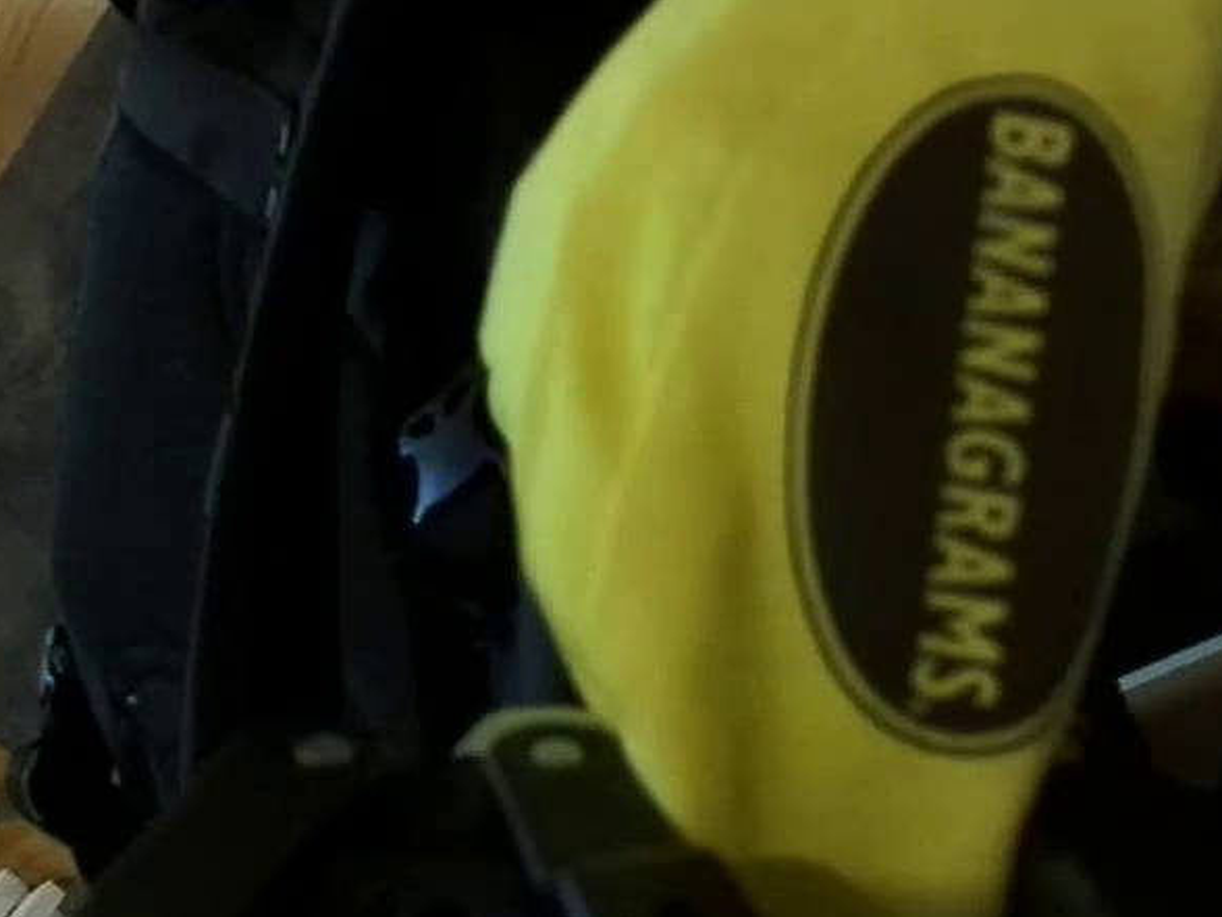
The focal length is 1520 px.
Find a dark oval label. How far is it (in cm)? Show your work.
Location: (979, 310)
Endpoints: (954, 750), (983, 81)
Apparent size = sqrt((983 - 954)**2 + (750 - 81)**2) = 670 px
Actual size ~ 5.0 cm
Distance from the camera = focal length * actual size / apparent size = 1520 * 5.0 / 670 = 11.3 cm
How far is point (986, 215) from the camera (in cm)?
11.3
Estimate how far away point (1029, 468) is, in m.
0.12
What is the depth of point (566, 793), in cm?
11.9
